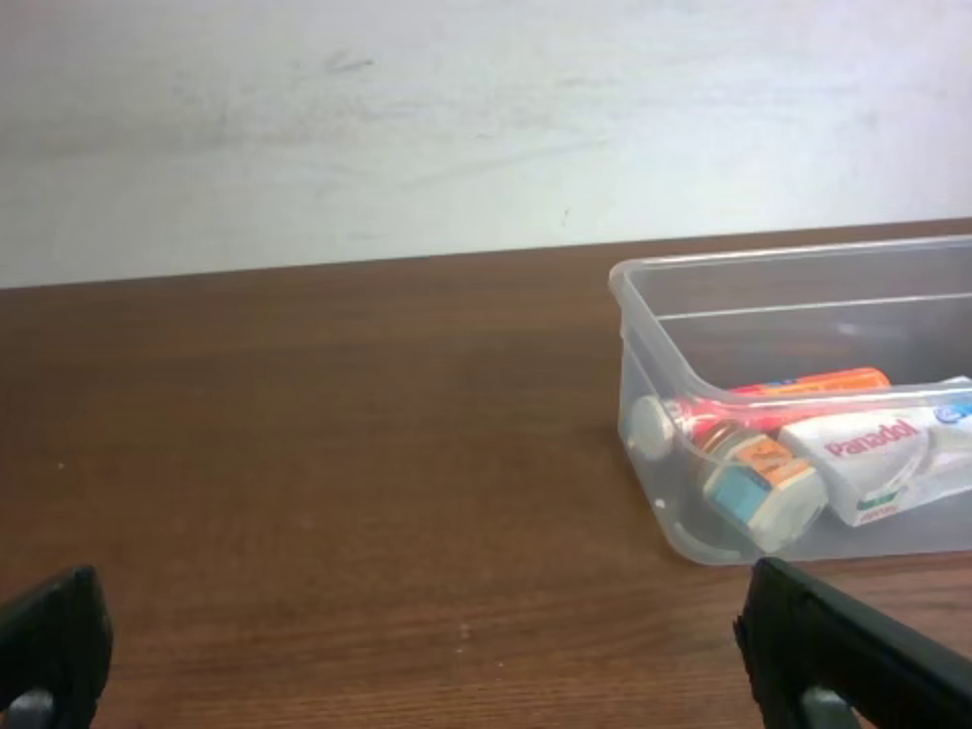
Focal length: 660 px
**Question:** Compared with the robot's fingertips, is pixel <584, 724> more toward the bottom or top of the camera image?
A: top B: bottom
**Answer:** B

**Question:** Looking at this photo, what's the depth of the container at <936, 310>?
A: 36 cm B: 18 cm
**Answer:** A

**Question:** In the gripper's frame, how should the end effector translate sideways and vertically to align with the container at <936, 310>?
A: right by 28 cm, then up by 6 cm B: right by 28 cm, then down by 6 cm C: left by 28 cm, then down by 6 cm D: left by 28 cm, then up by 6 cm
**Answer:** B

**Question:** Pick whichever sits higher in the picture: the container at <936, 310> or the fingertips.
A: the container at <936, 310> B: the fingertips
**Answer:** A

